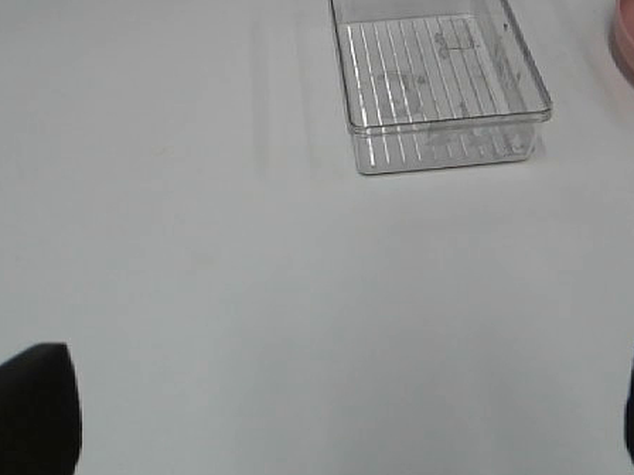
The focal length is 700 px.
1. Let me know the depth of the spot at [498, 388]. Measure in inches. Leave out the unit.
15
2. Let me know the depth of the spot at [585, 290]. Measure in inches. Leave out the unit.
16
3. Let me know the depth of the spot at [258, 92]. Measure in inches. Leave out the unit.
21
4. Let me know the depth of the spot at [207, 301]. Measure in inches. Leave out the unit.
17
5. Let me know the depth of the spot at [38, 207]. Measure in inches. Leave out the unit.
19
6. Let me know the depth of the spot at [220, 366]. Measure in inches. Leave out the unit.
15
